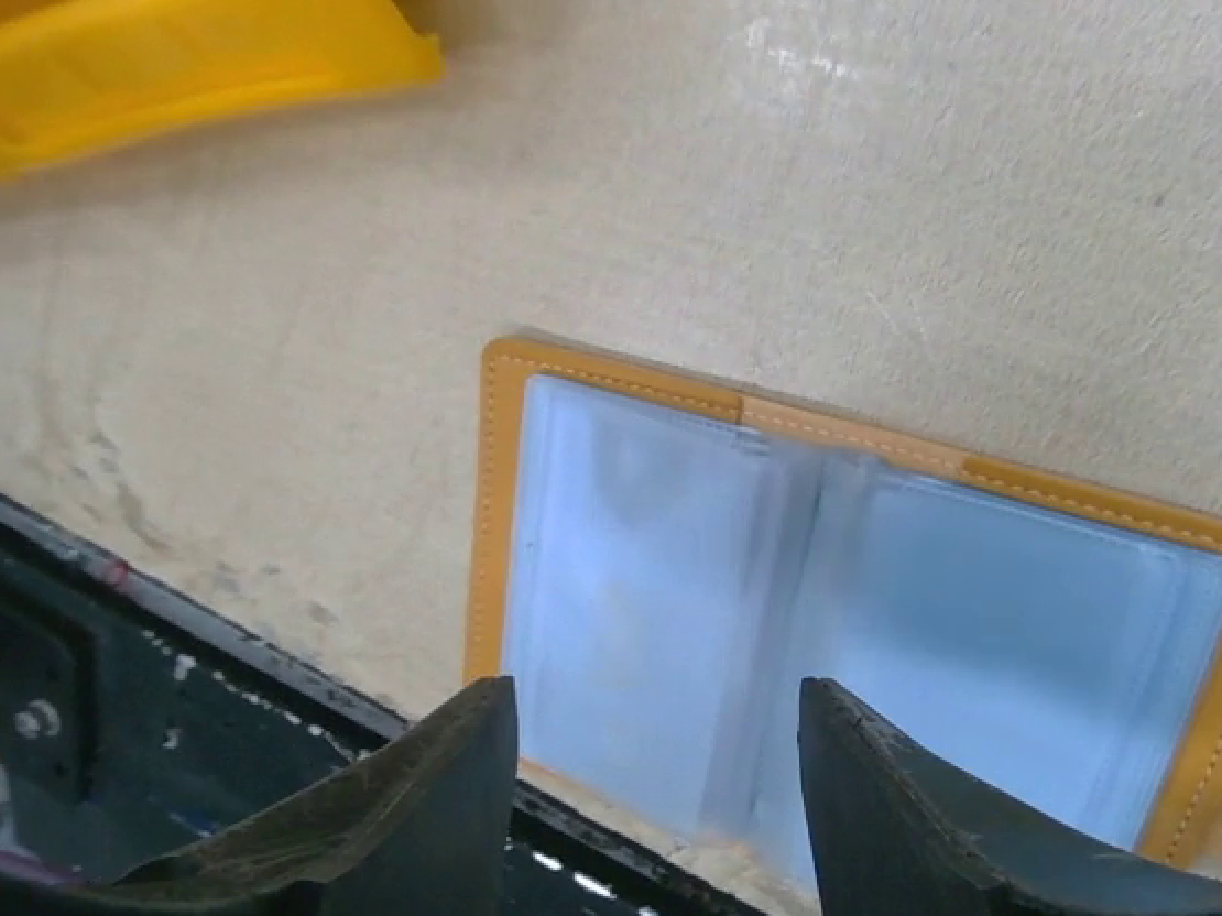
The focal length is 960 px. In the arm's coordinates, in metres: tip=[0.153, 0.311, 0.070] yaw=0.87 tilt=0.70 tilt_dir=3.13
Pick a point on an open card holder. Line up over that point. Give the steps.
Open card holder: at (881, 628)
Where the gripper would land: (777, 605)
Error right in the picture ~ 0.021 m
Error up in the picture ~ -0.002 m
Picture right, in the arm's axes = (cos(yaw), sin(yaw)) = (cos(0.87), sin(0.87)) = (0.645, 0.764)
Picture up, in the arm's axes = (-sin(yaw), cos(yaw)) = (-0.764, 0.645)
Move = error right * picture right + error up * picture up = 0.021 * (0.645, 0.764) + (-0.002) * (-0.764, 0.645) = (0.015, 0.015) m
Target = tip + move = (0.153, 0.311) + (0.015, 0.015) = (0.168, 0.326) m
Distance to move = sqrt(0.015**2 + 0.015**2) = 0.021 m
Lined up already (within 0.02 m)? 0.021 >= 0.02, so no
